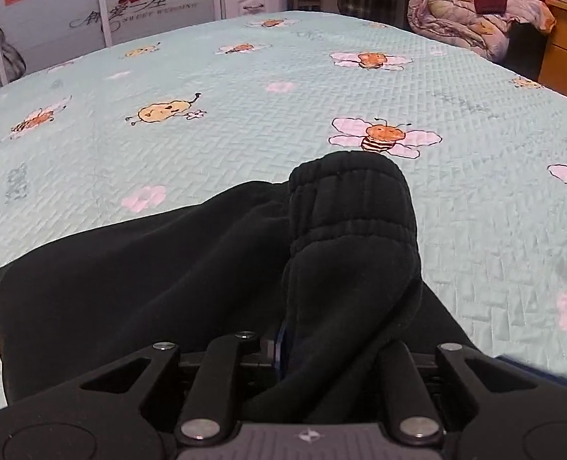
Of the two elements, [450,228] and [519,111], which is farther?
[519,111]

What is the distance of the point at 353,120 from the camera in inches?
19.67

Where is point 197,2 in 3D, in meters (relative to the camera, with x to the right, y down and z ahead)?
(-0.526, -1.325, 1.828)

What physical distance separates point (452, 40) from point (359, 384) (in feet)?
5.223

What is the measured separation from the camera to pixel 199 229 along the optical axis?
198 mm

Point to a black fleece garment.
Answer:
[196,272]

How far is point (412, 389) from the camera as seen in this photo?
71 mm

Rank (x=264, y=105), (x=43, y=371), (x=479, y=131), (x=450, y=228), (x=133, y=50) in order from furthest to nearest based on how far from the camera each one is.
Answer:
(x=133, y=50)
(x=264, y=105)
(x=479, y=131)
(x=450, y=228)
(x=43, y=371)

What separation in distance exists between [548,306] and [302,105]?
0.441 metres

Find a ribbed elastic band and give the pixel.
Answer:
(355, 202)

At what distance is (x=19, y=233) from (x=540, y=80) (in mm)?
1627

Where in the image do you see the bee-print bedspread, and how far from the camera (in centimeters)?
(514, 252), 28.8 centimeters

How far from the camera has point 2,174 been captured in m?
0.461

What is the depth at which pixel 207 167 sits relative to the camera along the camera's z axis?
1.380 feet

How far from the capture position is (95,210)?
0.371 meters

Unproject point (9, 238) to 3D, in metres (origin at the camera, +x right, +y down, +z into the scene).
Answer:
(-0.318, 0.010, 0.341)

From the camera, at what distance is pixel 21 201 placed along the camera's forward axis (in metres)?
0.397

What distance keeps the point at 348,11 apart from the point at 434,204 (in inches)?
65.74

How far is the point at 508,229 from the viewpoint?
12.23 inches

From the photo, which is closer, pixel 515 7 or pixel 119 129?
pixel 119 129
